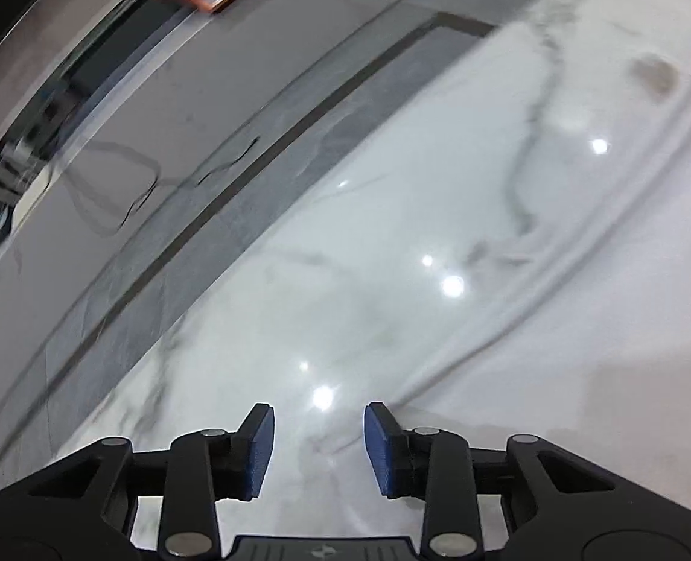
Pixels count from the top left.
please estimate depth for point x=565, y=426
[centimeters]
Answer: About 12.9 centimeters.
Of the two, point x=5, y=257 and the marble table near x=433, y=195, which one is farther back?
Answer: That's point x=5, y=257.
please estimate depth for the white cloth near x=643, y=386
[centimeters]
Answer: The camera is 12.2 centimeters from the white cloth near x=643, y=386.
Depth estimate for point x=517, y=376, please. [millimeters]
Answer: Around 147 millimeters.
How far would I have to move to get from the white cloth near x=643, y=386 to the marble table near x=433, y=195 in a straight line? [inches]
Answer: The distance is about 5.0 inches.
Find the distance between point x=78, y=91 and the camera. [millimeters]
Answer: Around 1108 millimeters.
